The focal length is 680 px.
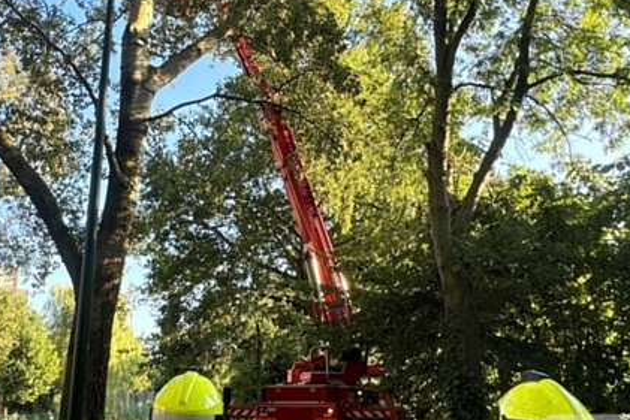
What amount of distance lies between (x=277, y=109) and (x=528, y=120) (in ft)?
19.7

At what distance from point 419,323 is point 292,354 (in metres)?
14.4

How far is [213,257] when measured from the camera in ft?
81.2

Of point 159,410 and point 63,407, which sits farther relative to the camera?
point 63,407

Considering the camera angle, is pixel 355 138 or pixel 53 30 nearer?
pixel 53 30

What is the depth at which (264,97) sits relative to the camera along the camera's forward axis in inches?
524

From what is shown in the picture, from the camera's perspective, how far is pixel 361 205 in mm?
23051

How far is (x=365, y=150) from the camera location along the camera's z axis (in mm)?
15185

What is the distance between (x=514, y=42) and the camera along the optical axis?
46.4 ft

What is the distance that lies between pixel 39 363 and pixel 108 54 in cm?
6086

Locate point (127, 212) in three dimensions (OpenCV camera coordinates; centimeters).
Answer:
(-303, 5, 1083)

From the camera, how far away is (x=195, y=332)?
2462 cm

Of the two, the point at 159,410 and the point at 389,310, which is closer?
the point at 159,410

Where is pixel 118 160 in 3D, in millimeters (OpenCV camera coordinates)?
(-3257, -824, 11129)

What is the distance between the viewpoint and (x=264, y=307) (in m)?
24.7

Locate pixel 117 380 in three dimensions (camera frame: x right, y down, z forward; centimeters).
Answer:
(-975, 844, 3278)

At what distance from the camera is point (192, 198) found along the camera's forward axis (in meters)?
23.3

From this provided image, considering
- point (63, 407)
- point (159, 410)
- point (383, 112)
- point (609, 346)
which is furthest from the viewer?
point (383, 112)

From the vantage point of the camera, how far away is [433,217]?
1258cm

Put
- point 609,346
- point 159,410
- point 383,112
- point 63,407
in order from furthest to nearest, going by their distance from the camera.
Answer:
point 383,112, point 609,346, point 63,407, point 159,410

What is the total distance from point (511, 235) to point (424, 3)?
4.76 metres

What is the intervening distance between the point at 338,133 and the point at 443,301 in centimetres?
368

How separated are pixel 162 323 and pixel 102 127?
19.2m
